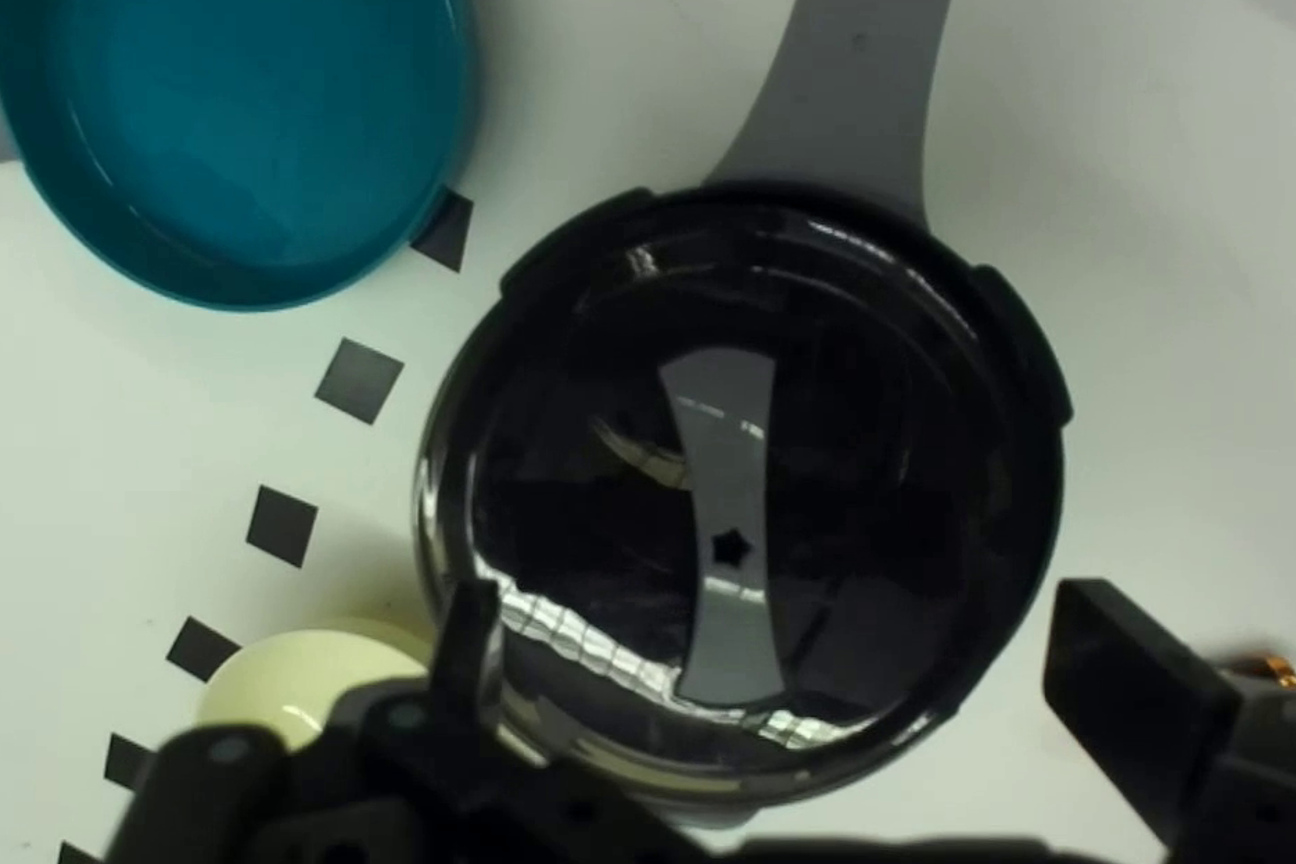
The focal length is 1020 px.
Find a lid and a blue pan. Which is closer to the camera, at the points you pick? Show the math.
Lid: pixel (596, 562), depth: about 18.3 cm
Blue pan: pixel (237, 132), depth: about 25.6 cm
Comparison: 18.3 < 25.6
Closer: lid
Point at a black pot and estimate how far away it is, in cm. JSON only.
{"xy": [847, 93], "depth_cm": 16.7}
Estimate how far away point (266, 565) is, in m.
0.297
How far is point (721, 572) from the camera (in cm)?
18.0
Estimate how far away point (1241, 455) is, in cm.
24.6
